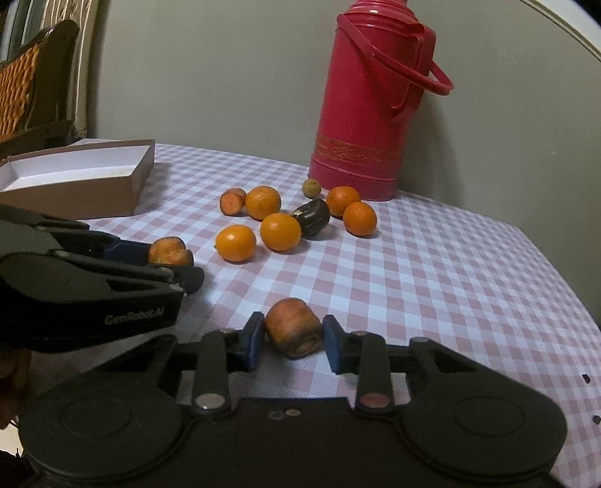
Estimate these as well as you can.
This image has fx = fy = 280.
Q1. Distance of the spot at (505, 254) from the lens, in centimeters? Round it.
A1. Somewhere near 34 cm.

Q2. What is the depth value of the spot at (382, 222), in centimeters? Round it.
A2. 35 cm or so.

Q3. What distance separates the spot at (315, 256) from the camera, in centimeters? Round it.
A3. The depth is 25 cm.

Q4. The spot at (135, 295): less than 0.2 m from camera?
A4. Yep

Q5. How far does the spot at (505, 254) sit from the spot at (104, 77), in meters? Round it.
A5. Just about 1.03 m.

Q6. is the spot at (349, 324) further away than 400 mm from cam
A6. Nope

